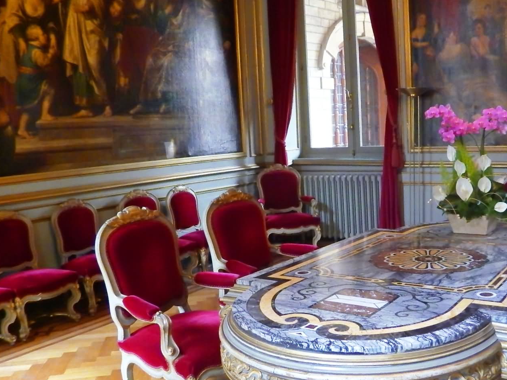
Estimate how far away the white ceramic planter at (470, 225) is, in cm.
308.2
